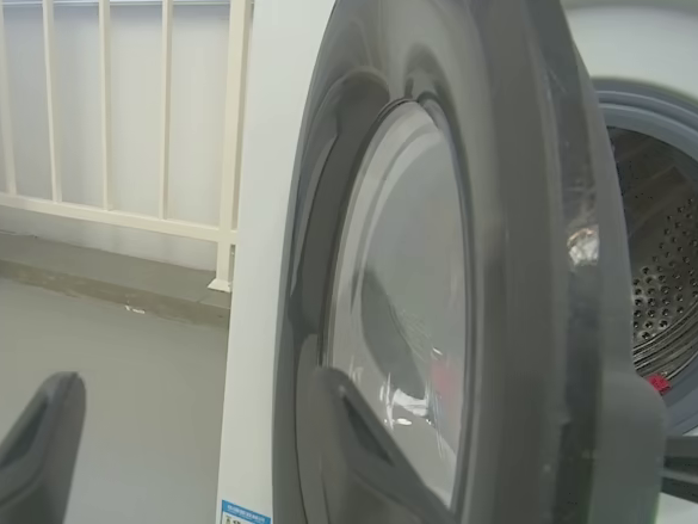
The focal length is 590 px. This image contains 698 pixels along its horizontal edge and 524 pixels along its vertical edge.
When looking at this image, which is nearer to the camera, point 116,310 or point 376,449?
point 376,449

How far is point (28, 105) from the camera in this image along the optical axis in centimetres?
161.1

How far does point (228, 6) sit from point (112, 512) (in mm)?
1181

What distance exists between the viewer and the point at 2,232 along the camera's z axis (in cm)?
187.2

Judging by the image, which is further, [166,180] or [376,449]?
[166,180]

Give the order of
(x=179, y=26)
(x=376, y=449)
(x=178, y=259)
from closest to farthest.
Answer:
(x=376, y=449)
(x=179, y=26)
(x=178, y=259)

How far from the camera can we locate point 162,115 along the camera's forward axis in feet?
5.078

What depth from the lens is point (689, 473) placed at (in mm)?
178

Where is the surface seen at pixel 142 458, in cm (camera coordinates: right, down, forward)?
(-36.6, 35.7, 97.9)

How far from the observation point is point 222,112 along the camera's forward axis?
1.530 metres

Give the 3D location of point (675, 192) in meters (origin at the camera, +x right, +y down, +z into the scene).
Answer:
(0.272, -0.056, 0.589)

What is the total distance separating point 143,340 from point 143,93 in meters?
0.669

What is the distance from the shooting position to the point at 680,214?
59.5 centimetres

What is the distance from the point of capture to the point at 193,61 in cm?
150.1

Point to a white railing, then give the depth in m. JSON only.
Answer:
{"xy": [102, 67], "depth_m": 1.520}

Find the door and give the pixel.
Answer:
[459, 330]

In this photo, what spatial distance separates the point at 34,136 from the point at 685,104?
1646mm

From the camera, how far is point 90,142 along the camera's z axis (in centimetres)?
162.2

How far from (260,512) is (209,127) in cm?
112.0
